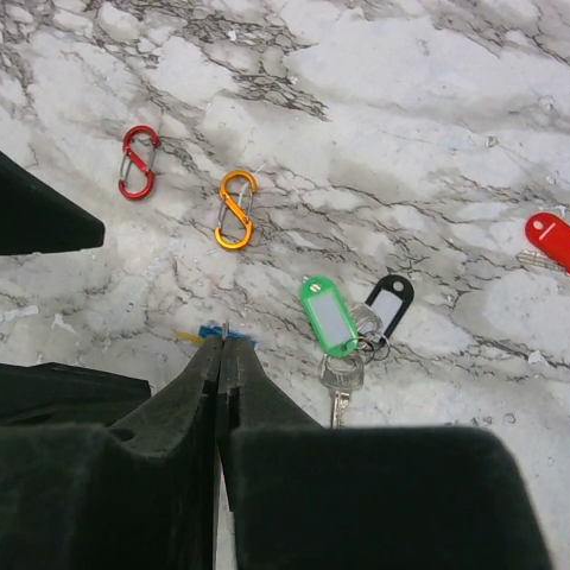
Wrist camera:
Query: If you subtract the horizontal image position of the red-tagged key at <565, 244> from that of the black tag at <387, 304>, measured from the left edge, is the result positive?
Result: no
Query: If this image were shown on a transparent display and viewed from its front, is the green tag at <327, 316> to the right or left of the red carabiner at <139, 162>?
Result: right
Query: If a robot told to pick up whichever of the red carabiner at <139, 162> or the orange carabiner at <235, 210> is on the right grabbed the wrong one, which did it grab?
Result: the red carabiner
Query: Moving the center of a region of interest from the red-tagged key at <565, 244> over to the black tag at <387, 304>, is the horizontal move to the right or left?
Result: left
